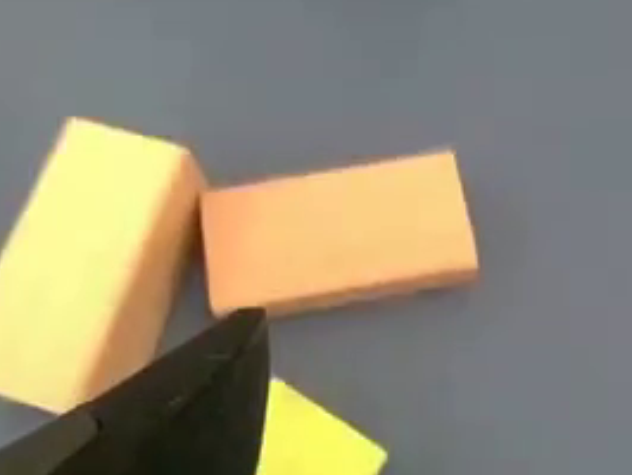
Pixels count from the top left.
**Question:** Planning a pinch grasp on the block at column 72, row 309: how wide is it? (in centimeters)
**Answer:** about 3.6 centimeters

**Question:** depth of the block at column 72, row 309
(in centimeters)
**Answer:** about 15.2 centimeters

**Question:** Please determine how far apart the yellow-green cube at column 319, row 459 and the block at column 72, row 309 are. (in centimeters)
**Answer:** about 5.8 centimeters

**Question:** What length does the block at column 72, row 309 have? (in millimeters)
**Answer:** about 59 millimeters

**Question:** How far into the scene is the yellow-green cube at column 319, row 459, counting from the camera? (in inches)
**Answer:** about 6.1 inches

